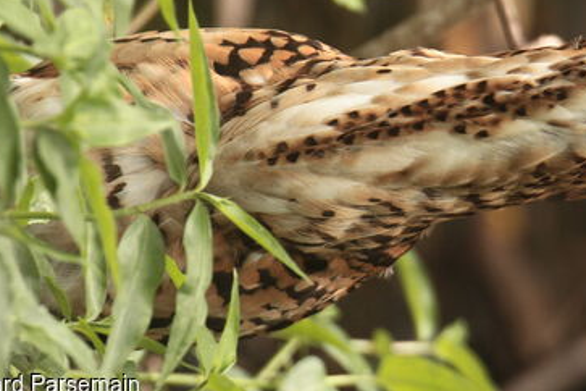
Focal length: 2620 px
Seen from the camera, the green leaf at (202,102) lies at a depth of 0.97 m.
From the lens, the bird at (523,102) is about 1.10 m away.
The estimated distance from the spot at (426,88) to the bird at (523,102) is 0.05 m.
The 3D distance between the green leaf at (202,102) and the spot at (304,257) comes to 0.22 m.
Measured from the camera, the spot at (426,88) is 1.13 m away.
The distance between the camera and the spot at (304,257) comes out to 1.17 m.
